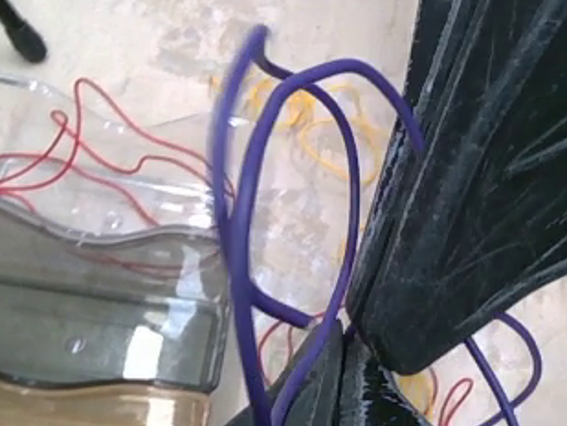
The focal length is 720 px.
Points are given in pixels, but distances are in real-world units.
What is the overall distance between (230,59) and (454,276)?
17.26 inches

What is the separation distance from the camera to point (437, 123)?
10.9 cm

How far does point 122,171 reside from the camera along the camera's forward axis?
0.462 meters

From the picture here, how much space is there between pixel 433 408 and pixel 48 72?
33.1cm

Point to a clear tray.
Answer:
(8, 114)

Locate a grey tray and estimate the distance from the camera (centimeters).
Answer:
(26, 307), 40.5 centimeters

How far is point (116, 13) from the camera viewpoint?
540 millimetres

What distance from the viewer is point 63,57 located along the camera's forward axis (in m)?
0.510

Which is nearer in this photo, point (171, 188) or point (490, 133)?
point (490, 133)

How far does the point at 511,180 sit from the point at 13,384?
0.287 metres

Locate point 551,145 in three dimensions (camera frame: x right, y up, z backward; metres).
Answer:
(0.042, 0.010, -0.107)

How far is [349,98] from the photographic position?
1.704 feet

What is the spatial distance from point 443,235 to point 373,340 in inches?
0.87

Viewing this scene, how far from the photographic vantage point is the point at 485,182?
0.106 metres

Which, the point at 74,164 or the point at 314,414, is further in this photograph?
the point at 74,164

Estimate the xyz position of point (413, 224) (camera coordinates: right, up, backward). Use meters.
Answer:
(0.020, -0.002, -0.109)

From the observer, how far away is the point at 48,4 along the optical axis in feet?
1.759

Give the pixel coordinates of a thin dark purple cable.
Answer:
(248, 179)

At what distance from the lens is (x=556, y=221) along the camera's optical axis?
0.116 meters
